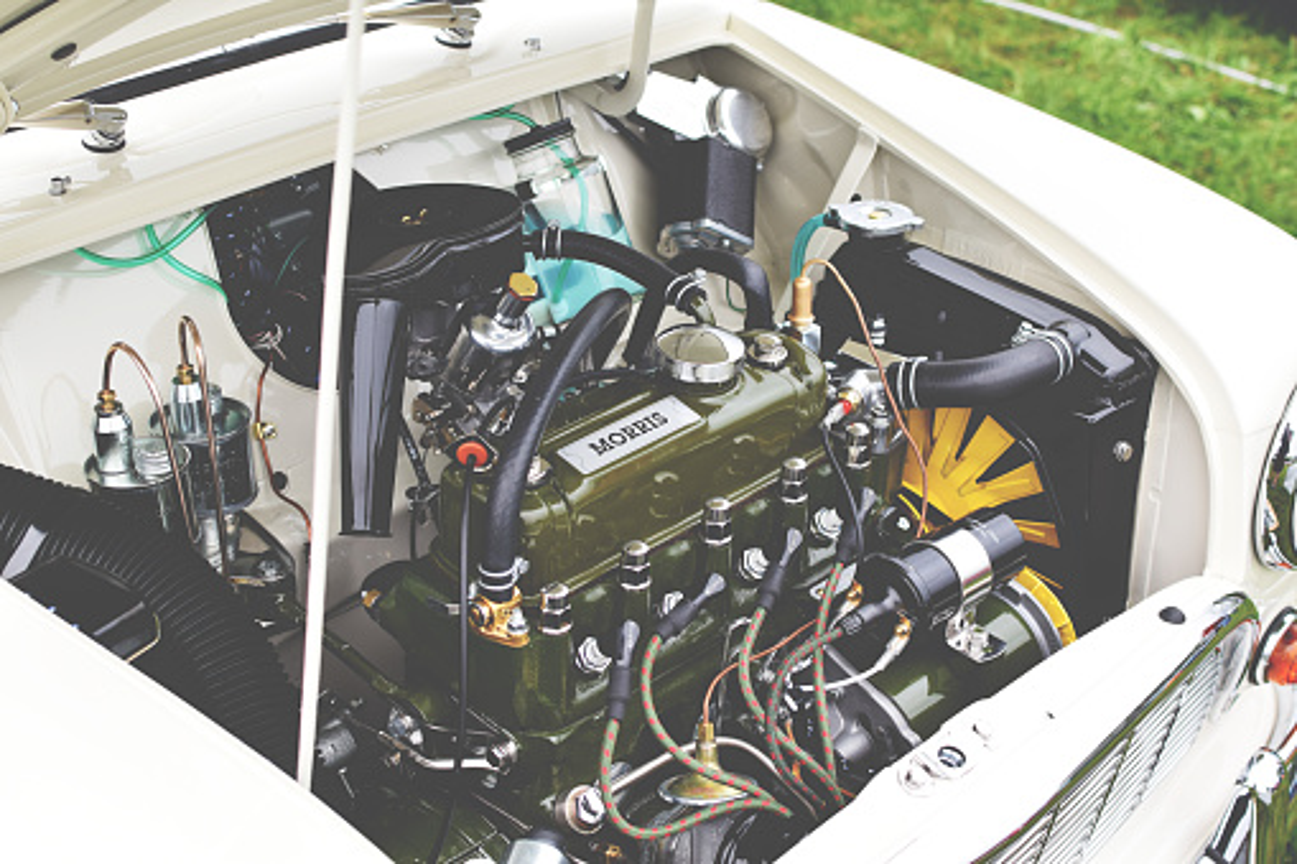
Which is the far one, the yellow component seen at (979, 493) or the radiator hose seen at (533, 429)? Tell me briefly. The yellow component sits farther back.
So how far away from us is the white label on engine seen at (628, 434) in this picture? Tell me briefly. 1.43 metres, roughly.
